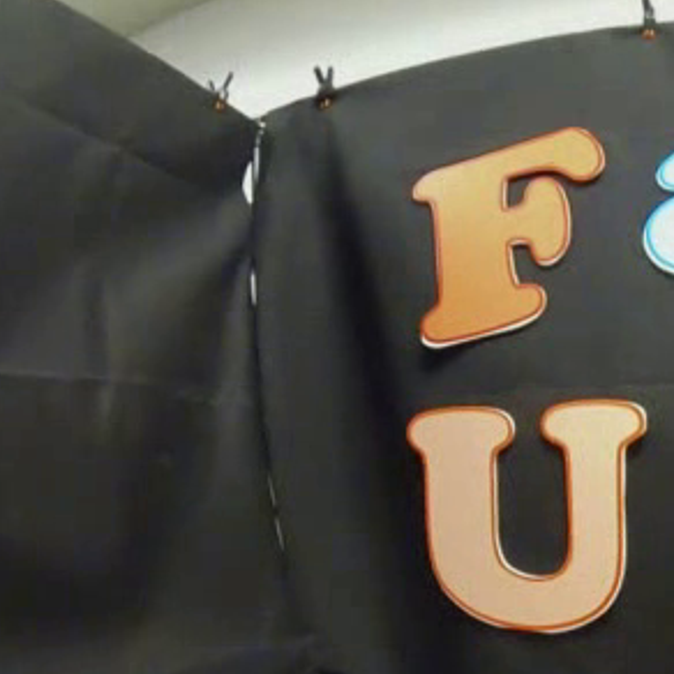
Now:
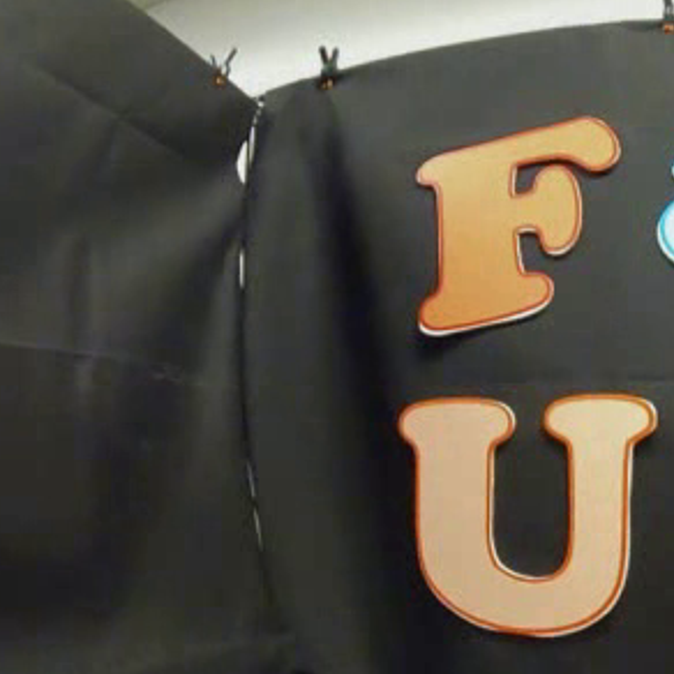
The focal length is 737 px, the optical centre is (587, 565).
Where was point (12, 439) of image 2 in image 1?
[39, 463]
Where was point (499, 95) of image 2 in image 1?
[489, 108]
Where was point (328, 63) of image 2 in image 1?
[324, 82]
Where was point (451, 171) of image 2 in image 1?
[445, 187]
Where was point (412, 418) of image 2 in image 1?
[419, 427]
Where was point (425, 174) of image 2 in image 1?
[421, 190]
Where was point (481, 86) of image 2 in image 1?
[471, 100]
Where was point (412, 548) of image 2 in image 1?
[424, 551]
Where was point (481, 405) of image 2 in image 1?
[482, 413]
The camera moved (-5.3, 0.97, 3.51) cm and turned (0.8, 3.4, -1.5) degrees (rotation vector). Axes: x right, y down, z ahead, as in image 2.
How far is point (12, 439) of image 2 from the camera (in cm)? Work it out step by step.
Match in image 1: (39, 463)
Lens distortion: too large to triangulate
Depth by eye ≈ 59.2 cm
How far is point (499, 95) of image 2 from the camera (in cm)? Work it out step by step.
Match in image 1: (489, 108)
Lens distortion: too large to triangulate
Depth by eye ≈ 86.6 cm
